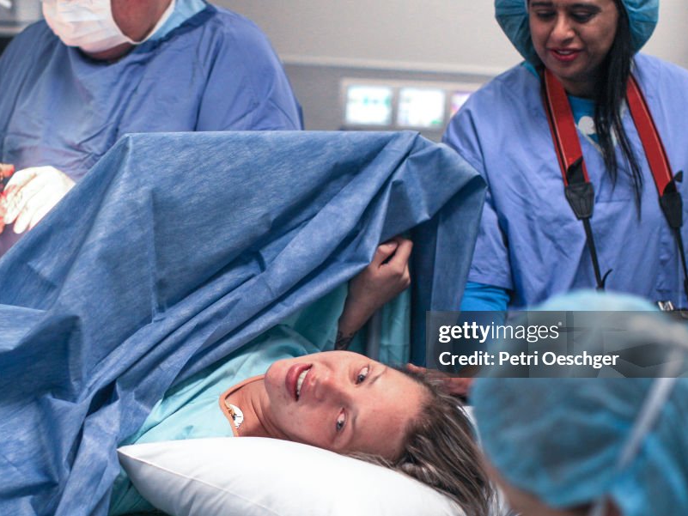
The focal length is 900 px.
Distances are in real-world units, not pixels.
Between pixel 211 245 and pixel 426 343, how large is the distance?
0.48m

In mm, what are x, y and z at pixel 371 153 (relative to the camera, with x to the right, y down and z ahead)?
(51, -194, 1659)

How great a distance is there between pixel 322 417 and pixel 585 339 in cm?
87

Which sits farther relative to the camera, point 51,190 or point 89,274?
point 51,190

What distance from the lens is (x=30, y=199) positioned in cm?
186

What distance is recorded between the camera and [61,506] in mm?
1279

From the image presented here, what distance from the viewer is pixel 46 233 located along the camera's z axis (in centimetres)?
152

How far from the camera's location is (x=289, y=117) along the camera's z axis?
2.10 meters

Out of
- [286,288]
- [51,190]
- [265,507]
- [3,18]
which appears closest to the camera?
[265,507]

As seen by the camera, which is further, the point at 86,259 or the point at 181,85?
the point at 181,85

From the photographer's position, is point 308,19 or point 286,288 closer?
point 286,288

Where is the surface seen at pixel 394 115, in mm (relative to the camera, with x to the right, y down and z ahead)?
(174, -491, 3091)

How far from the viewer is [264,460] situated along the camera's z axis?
4.36 ft

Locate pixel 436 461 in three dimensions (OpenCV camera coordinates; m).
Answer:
(0.15, 0.33, 1.46)

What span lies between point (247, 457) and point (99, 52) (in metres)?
1.18

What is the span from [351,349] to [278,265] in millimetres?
303

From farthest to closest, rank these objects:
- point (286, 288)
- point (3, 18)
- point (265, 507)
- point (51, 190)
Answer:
point (3, 18) > point (51, 190) > point (286, 288) > point (265, 507)

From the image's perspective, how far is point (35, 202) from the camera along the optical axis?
1.86m

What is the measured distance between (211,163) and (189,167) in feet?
0.14

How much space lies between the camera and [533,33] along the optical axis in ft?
6.11

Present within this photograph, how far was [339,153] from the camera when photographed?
1635 mm

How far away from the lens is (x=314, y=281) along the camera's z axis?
64.2 inches

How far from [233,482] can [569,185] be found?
0.95 metres
